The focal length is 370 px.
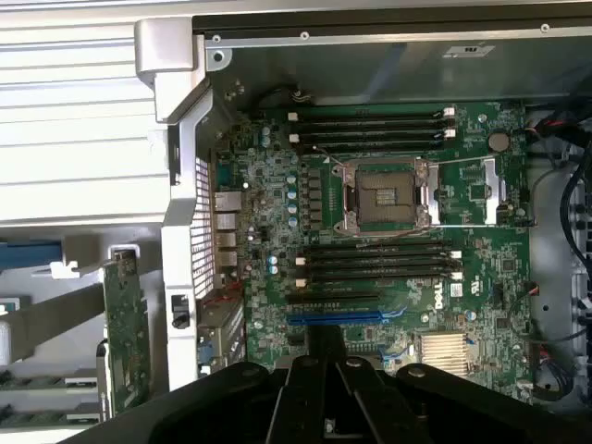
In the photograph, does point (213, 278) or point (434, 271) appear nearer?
point (213, 278)

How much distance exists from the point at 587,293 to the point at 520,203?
4.29 inches

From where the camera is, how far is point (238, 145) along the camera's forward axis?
14.04 inches

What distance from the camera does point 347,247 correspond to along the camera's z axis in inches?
14.00

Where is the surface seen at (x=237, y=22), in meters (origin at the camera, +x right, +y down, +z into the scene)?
(-0.033, -0.117, 0.208)

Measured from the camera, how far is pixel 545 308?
1.190ft

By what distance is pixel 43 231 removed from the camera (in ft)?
1.241

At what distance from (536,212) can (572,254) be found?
54 mm

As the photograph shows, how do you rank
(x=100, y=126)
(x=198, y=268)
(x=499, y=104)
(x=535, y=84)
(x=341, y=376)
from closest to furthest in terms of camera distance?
(x=341, y=376), (x=198, y=268), (x=535, y=84), (x=499, y=104), (x=100, y=126)

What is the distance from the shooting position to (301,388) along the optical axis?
9.2cm

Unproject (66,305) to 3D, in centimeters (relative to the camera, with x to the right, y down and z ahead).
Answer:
(-19.3, 6.7, 30.4)

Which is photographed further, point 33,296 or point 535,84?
point 33,296

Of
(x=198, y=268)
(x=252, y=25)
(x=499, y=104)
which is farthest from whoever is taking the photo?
(x=499, y=104)

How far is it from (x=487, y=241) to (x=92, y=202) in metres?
0.408

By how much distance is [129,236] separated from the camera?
37.2cm

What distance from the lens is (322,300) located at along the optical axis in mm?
355

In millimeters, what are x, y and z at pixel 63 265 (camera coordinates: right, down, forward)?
(-164, 28, 255)

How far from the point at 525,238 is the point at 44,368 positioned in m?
0.507

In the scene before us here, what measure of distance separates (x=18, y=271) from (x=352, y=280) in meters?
0.343

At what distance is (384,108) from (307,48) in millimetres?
146

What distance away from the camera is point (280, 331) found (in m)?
0.360

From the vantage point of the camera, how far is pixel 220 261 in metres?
0.338

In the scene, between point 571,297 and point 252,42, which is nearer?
point 252,42
